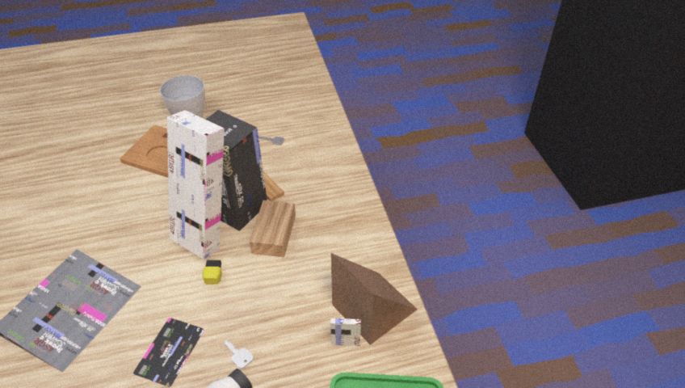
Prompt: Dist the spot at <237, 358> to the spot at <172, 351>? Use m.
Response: 0.086 m

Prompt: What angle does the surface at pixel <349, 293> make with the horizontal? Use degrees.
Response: 90 deg

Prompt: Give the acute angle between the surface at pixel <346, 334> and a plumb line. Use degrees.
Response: 0 deg

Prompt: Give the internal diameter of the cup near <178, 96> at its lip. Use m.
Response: 0.076 m

